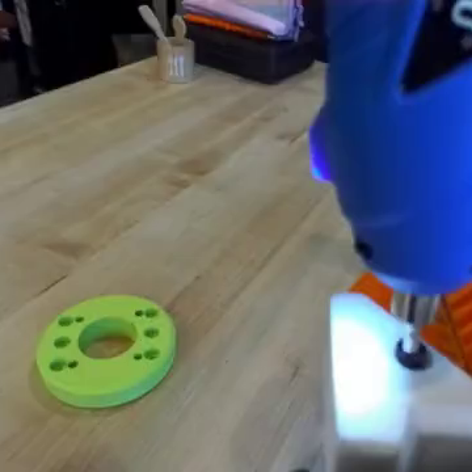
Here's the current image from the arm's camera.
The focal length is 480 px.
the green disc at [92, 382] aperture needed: 8.6 cm
